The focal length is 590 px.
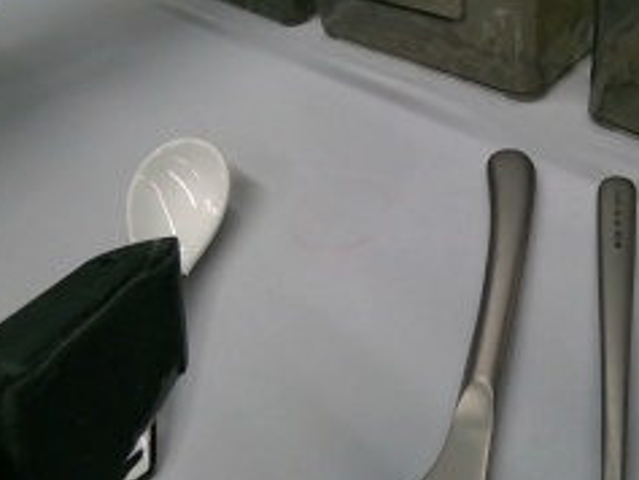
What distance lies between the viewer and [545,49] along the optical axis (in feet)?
0.771

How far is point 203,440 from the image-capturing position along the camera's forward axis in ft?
0.584

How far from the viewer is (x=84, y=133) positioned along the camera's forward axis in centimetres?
32.6

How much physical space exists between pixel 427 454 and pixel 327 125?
0.541 ft

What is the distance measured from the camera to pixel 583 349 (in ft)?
0.533

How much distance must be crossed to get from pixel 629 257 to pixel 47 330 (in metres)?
0.168

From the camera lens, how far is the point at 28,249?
0.876 ft

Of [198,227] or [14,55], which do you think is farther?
[14,55]

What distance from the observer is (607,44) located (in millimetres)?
200

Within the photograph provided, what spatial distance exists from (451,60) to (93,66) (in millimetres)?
236

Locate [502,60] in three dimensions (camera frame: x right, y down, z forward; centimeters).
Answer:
(7.9, -7.8, 24.3)

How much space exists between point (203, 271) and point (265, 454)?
8.1 cm

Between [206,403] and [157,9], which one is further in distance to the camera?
[157,9]

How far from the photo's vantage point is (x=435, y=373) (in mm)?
171

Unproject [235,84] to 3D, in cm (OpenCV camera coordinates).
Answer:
(-4.4, -8.5, 32.5)

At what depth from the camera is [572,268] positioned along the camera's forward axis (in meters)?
0.182

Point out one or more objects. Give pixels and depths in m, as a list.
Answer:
- metal knife (494, 295): 0.180 m
- white ceramic spoon (176, 195): 0.241 m
- thin metal utensil (616, 322): 0.162 m

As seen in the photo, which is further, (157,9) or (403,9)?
(157,9)
